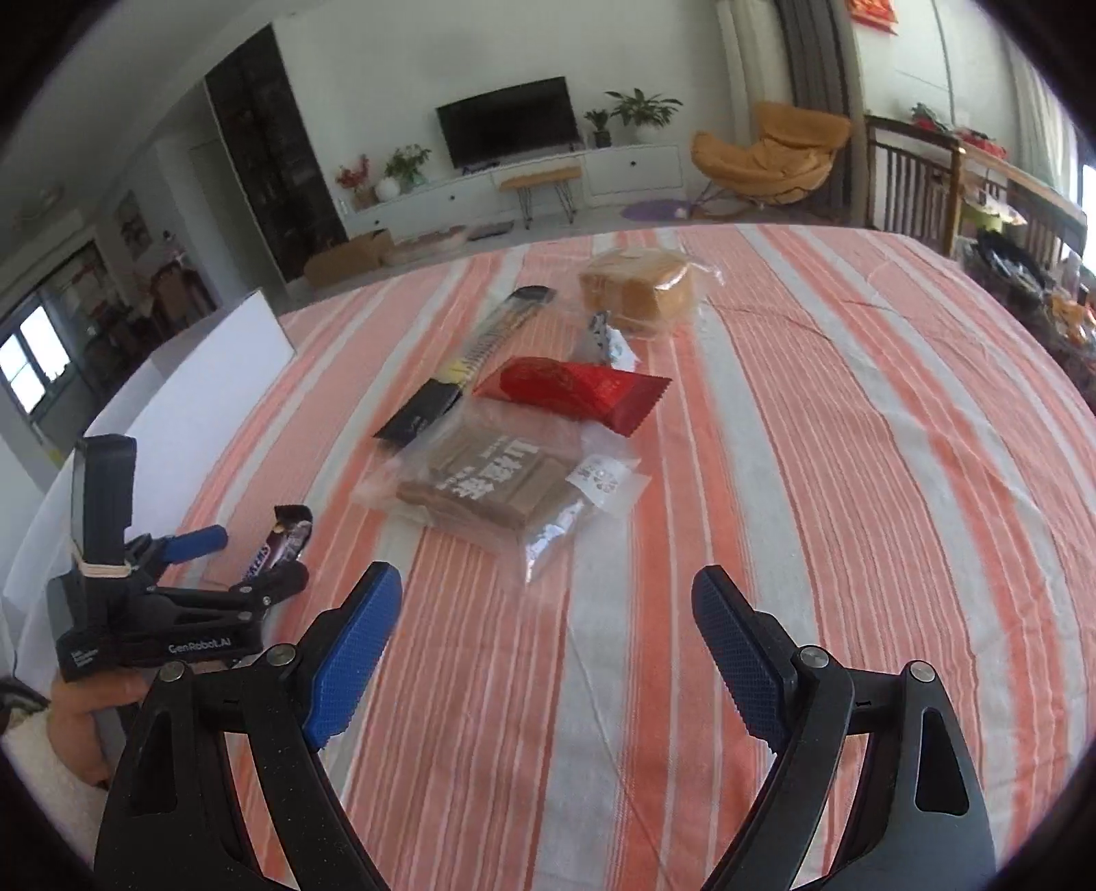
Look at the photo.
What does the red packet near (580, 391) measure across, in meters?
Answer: 0.030 m
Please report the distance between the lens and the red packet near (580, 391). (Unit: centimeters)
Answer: 21.7 cm
